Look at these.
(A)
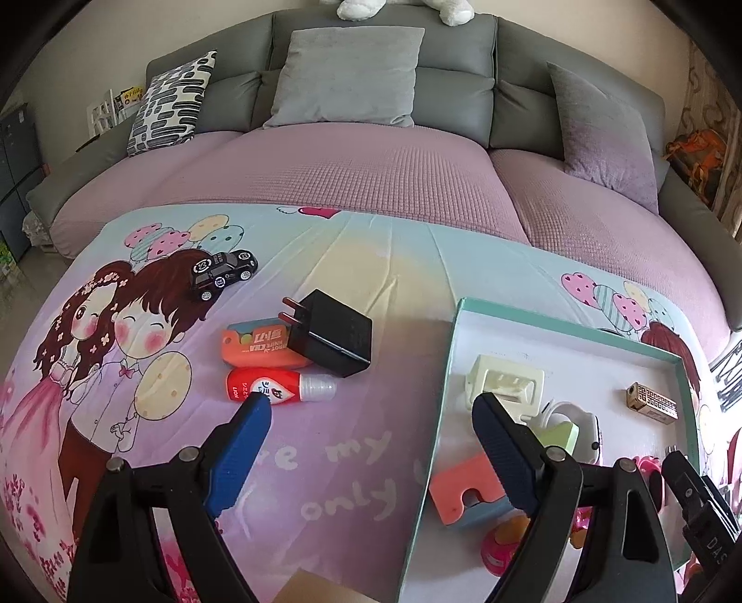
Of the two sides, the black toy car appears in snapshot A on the left.
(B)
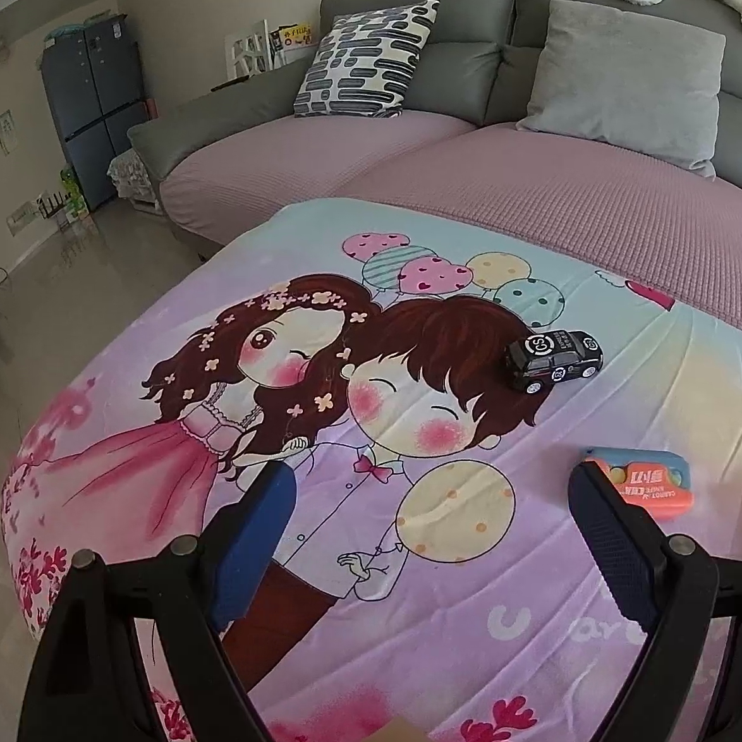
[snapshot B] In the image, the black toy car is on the right.
